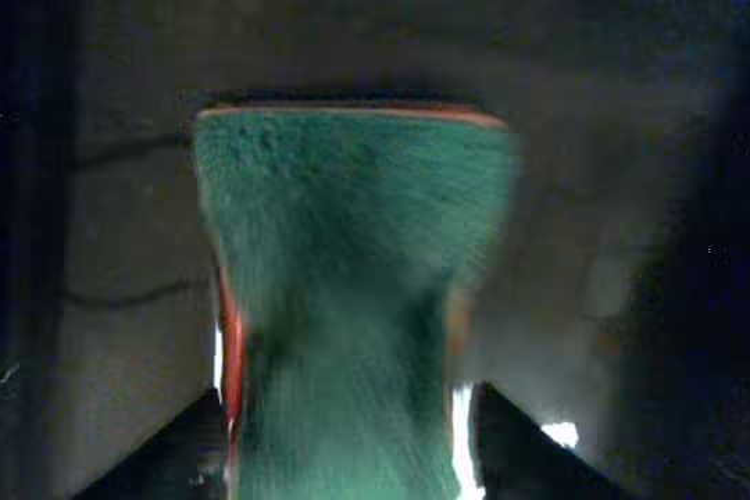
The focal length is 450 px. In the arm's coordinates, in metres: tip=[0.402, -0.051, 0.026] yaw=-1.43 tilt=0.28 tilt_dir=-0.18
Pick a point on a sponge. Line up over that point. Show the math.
Sponge: pixel (353, 278)
Where the gripper would land: (347, 391)
Offset right in the image ≈ 0.002 m
Offset up in the image ≈ 0.026 m
Image right, in the arm's axes = (cos(yaw), sin(yaw)) = (cos(-1.43), sin(-1.43)) = (0.140, -0.990)
Image up, in the arm's axes = (-sin(yaw), cos(yaw)) = (0.990, 0.140)
Move = offset right × image right + offset up × image up = 0.002 × (0.140, -0.990) + 0.026 × (0.990, 0.140) = (0.026, 0.002) m
Goal = tip + move = (0.402, -0.051) + (0.026, 0.002) = (0.428, -0.049) m
Distance to move = √(0.026² + 0.002²) = 0.026 m
Already lined up (within 0.02 m)? 0.026 ≥ 0.02, so no
